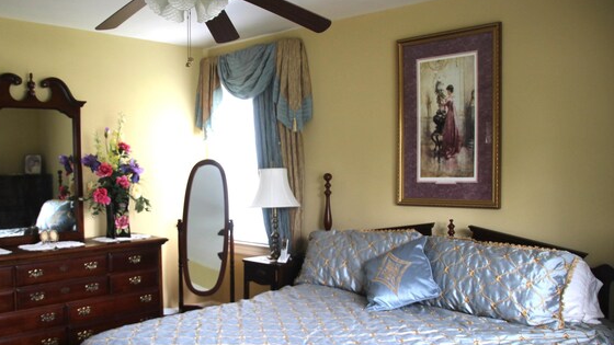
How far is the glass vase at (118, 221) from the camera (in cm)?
426.4
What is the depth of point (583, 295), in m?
2.643
